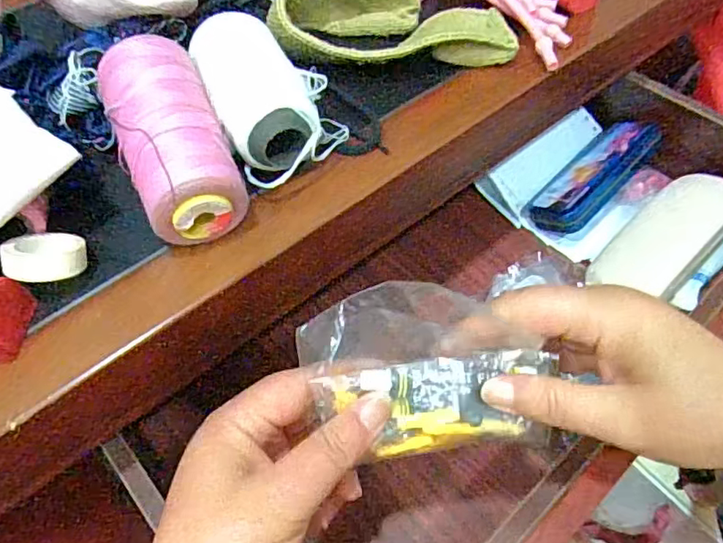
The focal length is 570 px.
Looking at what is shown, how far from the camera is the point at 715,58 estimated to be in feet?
1.891

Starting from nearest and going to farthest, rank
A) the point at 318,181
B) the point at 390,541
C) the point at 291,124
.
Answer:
1. the point at 291,124
2. the point at 318,181
3. the point at 390,541

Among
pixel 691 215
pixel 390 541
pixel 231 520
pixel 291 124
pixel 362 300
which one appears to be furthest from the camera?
pixel 691 215

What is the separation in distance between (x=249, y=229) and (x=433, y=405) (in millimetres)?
132

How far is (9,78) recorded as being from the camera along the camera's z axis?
335 mm

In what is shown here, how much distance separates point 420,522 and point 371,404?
0.562 feet

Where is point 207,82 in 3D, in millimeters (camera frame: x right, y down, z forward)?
(-86, -106, 317)

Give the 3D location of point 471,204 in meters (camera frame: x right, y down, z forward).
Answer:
(0.105, -0.064, 0.538)

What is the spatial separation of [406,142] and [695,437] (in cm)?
20.7

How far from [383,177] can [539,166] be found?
262 mm

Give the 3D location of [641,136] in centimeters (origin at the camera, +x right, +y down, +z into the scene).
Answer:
(24.6, -11.9, 49.4)

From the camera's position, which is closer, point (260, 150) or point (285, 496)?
point (285, 496)

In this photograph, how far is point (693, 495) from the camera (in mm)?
621

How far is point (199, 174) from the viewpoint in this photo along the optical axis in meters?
0.262

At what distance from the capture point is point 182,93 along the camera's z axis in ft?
0.978

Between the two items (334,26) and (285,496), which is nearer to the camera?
(285,496)

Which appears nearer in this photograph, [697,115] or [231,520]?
[231,520]

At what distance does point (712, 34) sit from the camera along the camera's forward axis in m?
0.566

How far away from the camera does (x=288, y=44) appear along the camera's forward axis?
35.4cm

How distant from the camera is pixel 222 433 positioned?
0.816 feet

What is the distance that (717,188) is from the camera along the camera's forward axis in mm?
469

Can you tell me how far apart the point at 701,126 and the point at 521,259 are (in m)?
0.194

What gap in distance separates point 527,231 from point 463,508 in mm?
246
